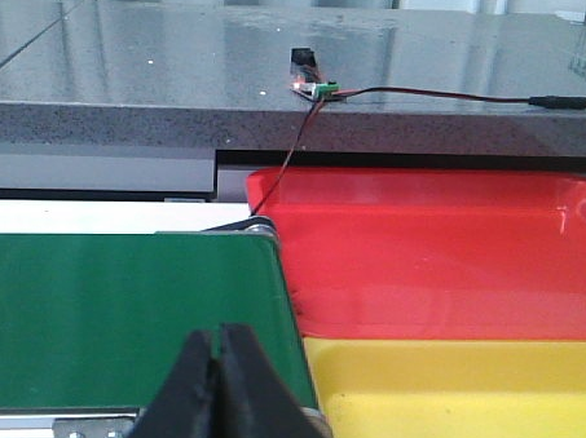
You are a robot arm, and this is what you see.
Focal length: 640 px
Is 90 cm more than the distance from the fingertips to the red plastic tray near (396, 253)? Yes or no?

yes

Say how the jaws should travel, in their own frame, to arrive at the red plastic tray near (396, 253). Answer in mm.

You'd move 144 mm right, 152 mm down and 379 mm forward.

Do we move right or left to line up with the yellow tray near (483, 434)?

Going by the photo, right.

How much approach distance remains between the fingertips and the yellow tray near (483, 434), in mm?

183 mm forward.

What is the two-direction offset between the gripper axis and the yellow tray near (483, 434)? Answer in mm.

The in-plane displacement from the gripper axis to the yellow tray near (483, 434) amounts to 140 mm right and 166 mm down.

